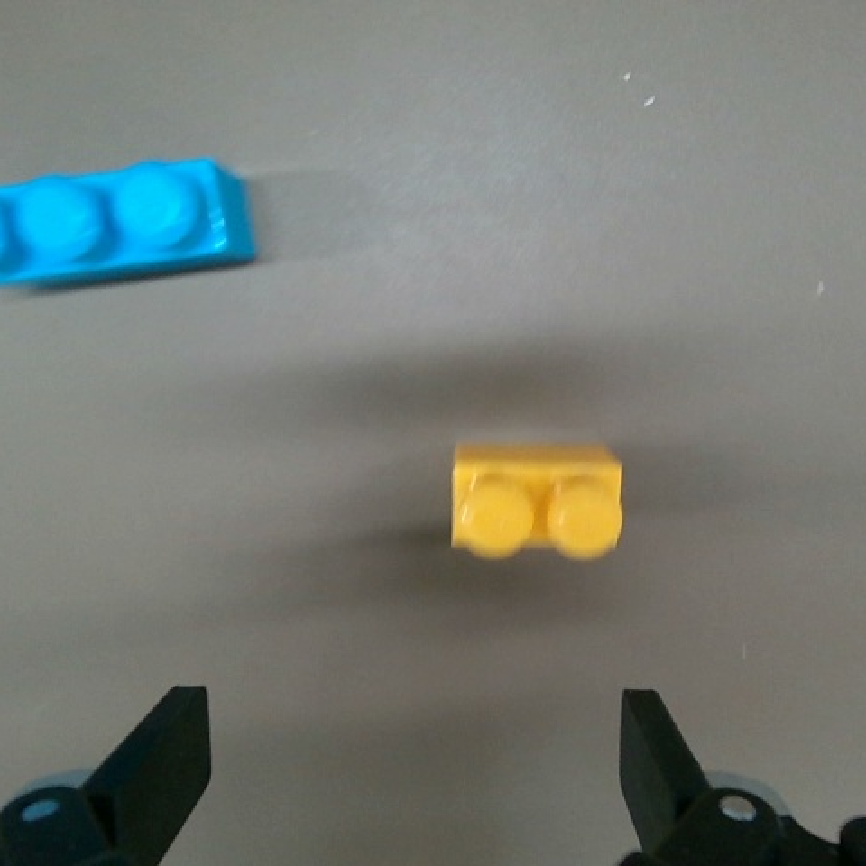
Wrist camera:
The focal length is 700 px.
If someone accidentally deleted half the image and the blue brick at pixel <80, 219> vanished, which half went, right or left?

left

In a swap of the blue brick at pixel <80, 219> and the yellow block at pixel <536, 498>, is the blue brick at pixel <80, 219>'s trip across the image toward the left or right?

right

